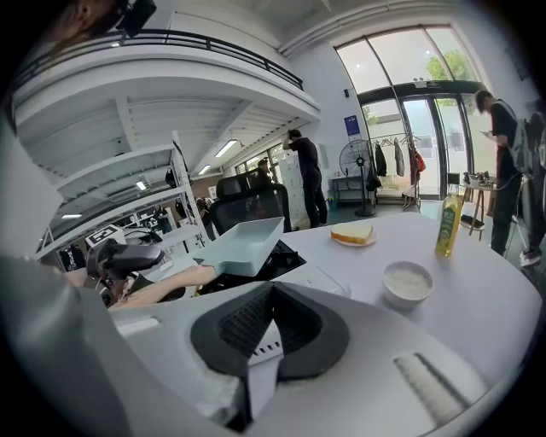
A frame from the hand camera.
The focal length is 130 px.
* **distance camera to pixel [210, 134]:** 2.58 meters.
* **the pan @ [243, 243] depth (from camera):** 0.32 meters.
* **range delta pixel [192, 167] minus pixel [353, 166]:** 1.62 meters.
* **pixel [376, 177] depth estimate:** 2.16 meters.
